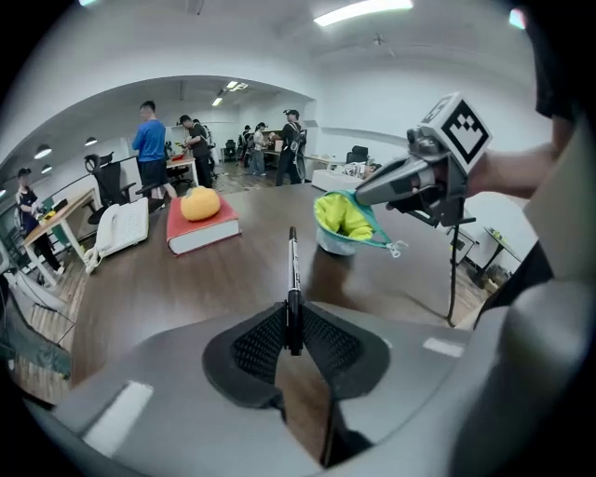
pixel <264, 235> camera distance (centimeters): 35.9
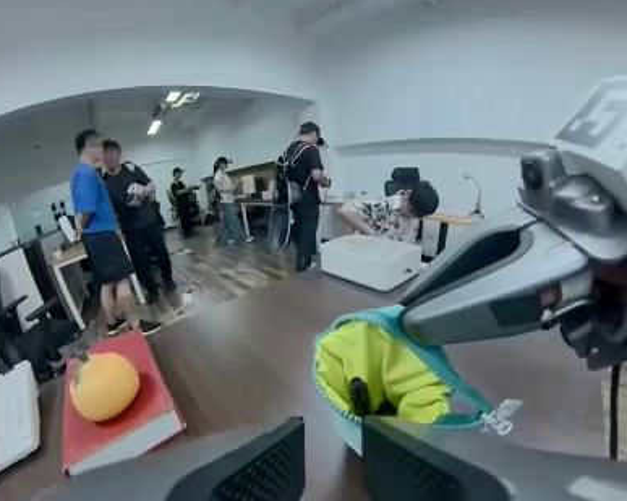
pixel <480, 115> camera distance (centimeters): 216.2
